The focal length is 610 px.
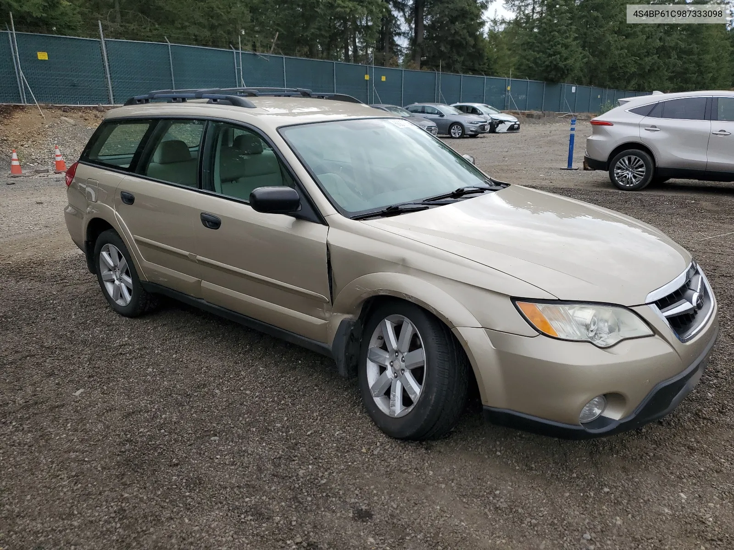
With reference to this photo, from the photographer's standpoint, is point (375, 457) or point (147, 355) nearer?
point (375, 457)

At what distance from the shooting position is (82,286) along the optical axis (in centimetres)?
580

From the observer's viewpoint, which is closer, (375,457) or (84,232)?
(375,457)

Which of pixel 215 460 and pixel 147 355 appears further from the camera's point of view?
pixel 147 355

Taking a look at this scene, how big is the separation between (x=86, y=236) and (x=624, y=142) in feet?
28.3

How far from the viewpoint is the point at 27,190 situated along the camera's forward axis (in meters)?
12.0

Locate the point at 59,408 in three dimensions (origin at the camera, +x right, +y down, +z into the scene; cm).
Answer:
(-179, 78, 354)

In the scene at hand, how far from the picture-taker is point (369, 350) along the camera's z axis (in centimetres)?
319

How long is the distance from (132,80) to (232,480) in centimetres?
2093

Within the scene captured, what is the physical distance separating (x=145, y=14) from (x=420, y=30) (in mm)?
22860

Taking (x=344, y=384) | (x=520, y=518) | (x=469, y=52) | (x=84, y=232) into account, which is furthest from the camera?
(x=469, y=52)

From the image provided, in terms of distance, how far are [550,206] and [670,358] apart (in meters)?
1.37

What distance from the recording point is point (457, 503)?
265 cm

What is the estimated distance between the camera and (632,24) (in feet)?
186

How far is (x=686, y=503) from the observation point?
2594 mm

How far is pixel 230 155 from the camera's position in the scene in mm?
3941

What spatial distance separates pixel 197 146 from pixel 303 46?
128 ft

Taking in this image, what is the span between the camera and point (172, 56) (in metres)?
21.8

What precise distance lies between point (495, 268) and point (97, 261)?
3.72 metres

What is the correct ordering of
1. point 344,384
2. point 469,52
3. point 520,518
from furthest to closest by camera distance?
point 469,52 → point 344,384 → point 520,518

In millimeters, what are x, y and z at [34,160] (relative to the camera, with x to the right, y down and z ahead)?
(-8702, -3009, 15914)

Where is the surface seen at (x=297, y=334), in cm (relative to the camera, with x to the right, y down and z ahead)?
(-41, 35, 357)

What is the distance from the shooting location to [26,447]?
10.3ft
